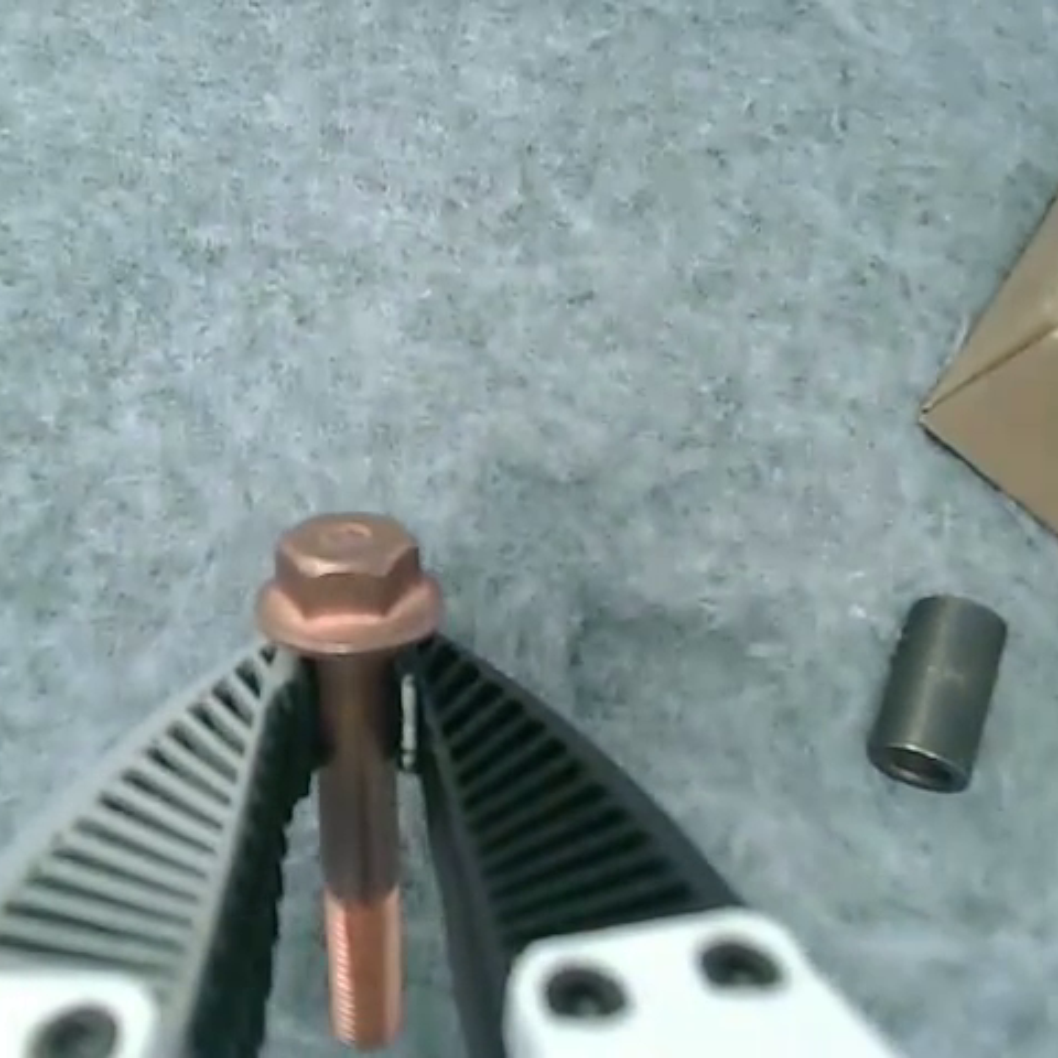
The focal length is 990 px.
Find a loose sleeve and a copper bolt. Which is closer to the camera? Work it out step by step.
Loose sleeve: at (940, 695), depth ≈ 18.8 cm
Copper bolt: at (351, 730), depth ≈ 12.0 cm
Compare the depths: 12.0 < 18.8
Closer to the camera: copper bolt
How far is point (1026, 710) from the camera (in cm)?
20.0
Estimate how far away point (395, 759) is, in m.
0.124
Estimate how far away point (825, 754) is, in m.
0.189
